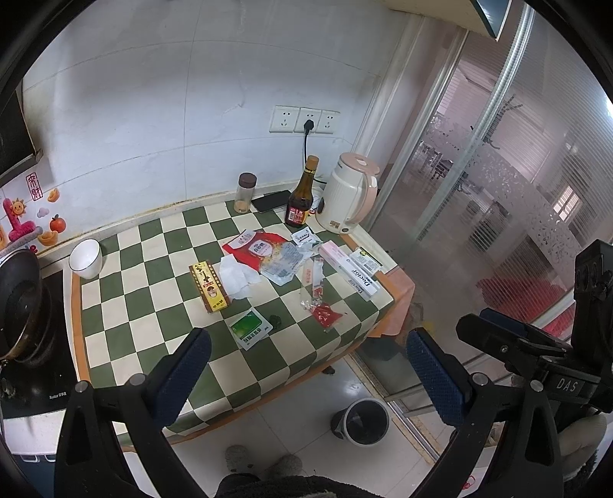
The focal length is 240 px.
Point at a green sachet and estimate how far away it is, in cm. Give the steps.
Position in the image: (251, 329)
Edge pixels: (239, 317), (259, 340)
Size in the image = sqrt((259 - 239)^2 + (340 - 317)^2) = 30 px
Actual size ≈ 6.4 cm
Distance from the camera = focal length * actual size / size in the image = 240 * 6.4 / 30 = 51.2 cm
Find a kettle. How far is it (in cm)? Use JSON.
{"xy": [347, 199], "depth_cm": 63.6}
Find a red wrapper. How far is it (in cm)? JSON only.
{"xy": [326, 314], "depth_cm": 53.0}
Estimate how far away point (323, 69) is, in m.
0.50
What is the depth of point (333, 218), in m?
0.70
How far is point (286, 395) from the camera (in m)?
1.11
